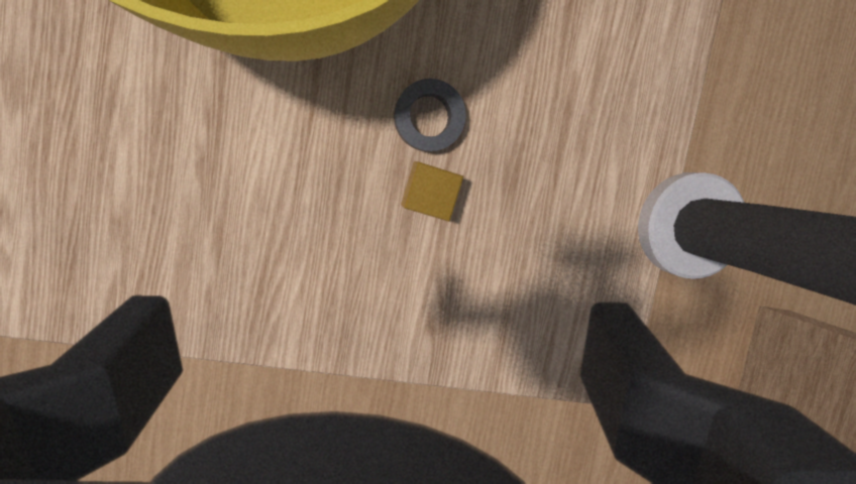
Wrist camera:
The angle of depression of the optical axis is 79°.
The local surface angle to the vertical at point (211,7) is 90°.
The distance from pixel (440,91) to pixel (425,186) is 7.4 cm.
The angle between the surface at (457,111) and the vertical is 90°.
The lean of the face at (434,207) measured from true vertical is 90°.
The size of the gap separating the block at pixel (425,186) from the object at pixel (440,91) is 1.0 cm.
